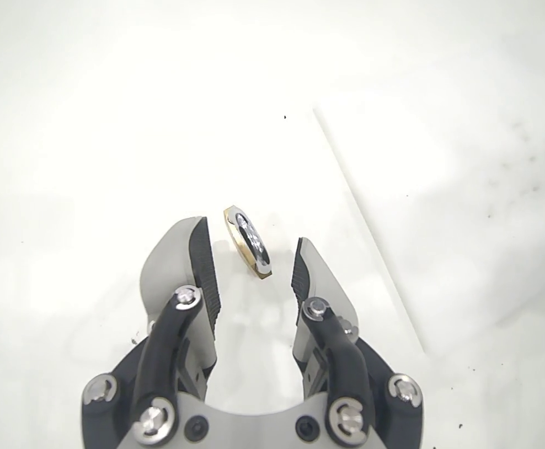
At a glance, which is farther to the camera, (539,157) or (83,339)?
(539,157)

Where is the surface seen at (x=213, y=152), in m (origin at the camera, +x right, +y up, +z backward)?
(-0.041, 0.050, -0.185)

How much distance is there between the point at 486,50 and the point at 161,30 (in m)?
0.26

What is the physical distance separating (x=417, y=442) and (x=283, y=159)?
0.17m

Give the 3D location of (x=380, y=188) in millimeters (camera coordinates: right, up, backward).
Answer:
(78, 26, -196)

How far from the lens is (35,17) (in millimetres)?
181

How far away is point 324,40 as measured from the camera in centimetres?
20.6

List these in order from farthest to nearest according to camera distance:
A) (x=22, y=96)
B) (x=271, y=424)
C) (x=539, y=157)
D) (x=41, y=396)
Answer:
1. (x=539, y=157)
2. (x=22, y=96)
3. (x=41, y=396)
4. (x=271, y=424)

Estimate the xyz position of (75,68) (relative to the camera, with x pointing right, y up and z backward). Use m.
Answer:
(-0.139, 0.111, -0.180)

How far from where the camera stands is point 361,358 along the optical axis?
75 millimetres

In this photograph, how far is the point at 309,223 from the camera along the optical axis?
0.616 ft

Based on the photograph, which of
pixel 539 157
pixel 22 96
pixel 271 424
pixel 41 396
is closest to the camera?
pixel 271 424

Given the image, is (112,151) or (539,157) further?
(539,157)

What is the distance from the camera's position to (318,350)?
79 millimetres

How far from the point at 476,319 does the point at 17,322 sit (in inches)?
12.92

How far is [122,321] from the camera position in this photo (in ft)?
0.54

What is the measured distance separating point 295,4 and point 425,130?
13.7cm

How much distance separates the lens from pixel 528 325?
0.20 metres

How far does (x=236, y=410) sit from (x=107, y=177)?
7.15 inches

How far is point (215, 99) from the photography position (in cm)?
19.0

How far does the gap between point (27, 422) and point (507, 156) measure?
405 millimetres

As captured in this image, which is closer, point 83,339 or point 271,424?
point 271,424

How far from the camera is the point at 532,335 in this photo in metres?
0.20
